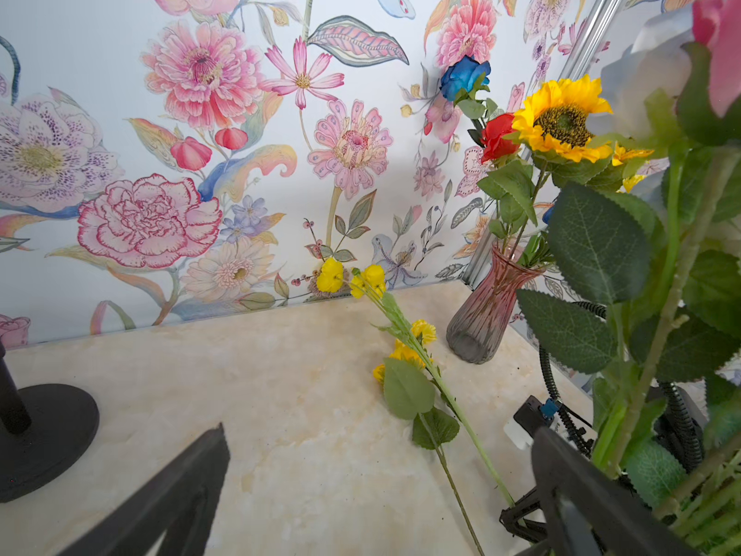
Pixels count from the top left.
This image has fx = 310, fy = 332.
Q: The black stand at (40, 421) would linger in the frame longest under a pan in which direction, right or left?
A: left
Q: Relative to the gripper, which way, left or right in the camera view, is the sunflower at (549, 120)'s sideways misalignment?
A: right
